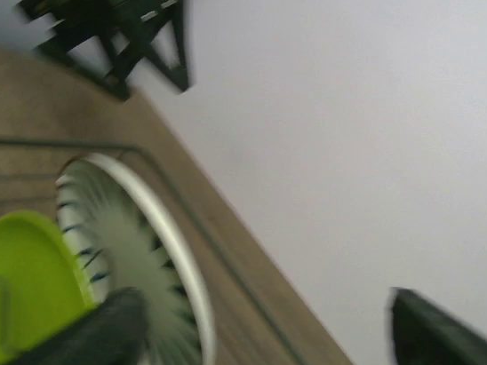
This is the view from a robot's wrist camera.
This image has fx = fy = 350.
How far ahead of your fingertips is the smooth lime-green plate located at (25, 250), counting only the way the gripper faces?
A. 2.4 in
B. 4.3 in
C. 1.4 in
B. 4.3 in
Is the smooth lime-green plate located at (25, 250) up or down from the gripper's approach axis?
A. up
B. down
B. down
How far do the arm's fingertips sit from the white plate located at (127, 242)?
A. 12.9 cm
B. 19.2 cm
B. 19.2 cm
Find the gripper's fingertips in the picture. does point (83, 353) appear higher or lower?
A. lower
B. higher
A. lower
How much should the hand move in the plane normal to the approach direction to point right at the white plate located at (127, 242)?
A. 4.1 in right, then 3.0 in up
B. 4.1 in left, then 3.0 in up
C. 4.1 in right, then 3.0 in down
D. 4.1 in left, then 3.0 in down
D. 4.1 in left, then 3.0 in down
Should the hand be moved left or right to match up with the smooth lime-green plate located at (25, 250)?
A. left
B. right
A. left
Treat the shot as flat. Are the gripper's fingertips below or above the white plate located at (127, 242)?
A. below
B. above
A. below
